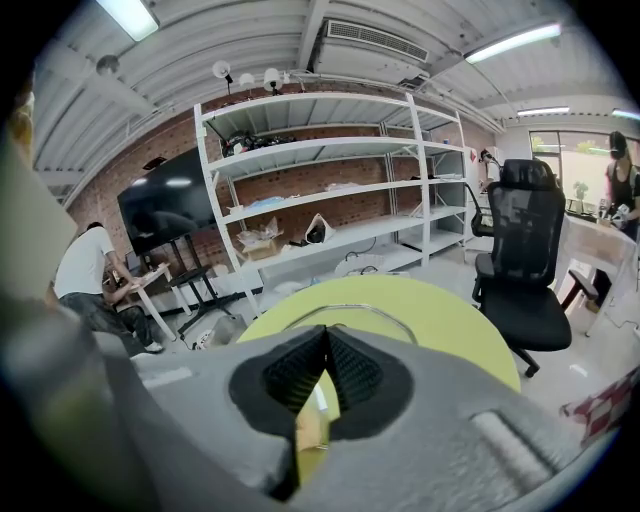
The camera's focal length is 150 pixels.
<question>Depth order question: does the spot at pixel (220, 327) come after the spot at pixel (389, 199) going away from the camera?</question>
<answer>No</answer>
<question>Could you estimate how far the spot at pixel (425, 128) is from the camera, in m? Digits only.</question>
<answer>1.69</answer>
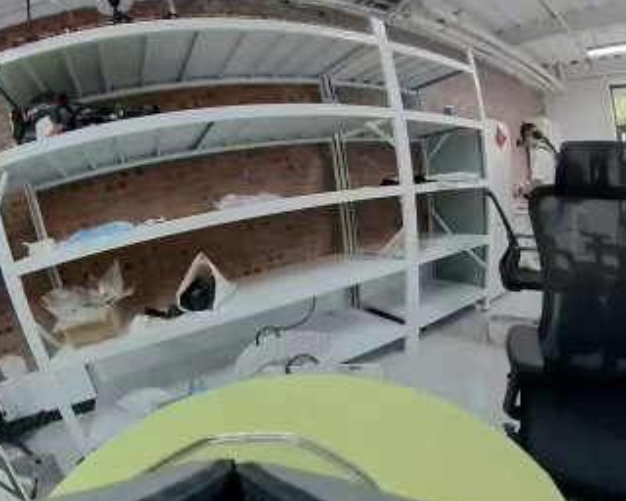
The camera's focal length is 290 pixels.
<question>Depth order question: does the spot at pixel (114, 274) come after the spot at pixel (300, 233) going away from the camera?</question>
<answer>No</answer>
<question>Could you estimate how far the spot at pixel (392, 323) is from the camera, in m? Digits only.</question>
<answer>1.98</answer>
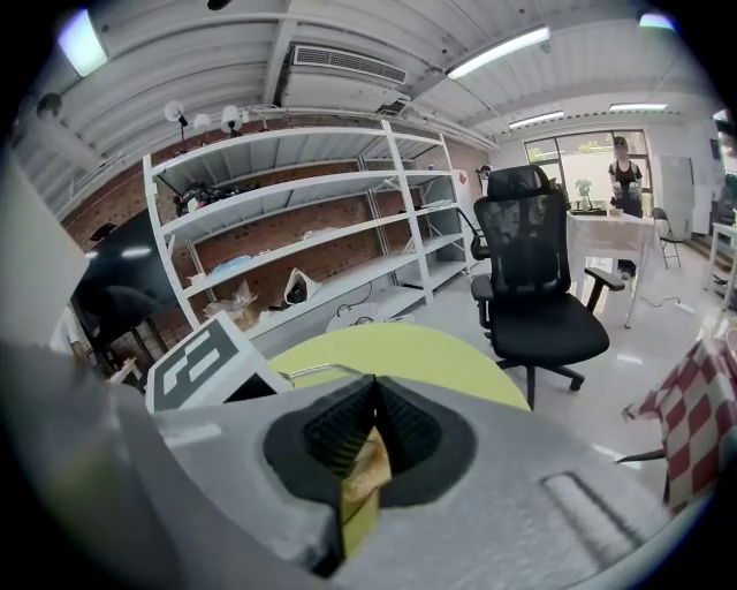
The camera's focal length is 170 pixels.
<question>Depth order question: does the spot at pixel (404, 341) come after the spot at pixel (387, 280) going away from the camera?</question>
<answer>No</answer>
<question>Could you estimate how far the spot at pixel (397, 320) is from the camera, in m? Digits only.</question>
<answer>1.61</answer>
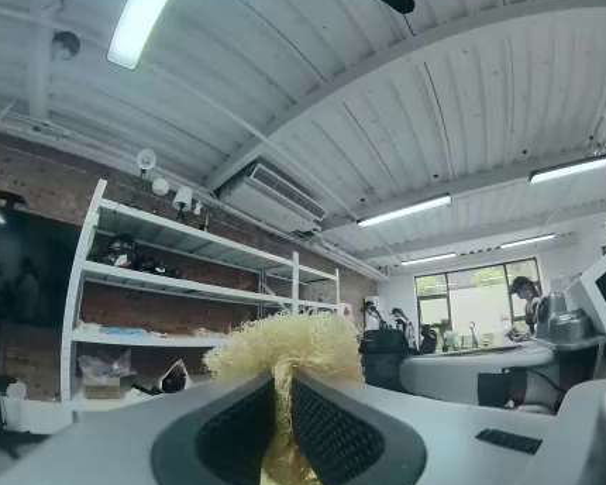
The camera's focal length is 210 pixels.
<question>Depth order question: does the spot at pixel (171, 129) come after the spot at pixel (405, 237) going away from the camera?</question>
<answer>No</answer>
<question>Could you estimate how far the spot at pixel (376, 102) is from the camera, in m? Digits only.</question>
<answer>1.72</answer>
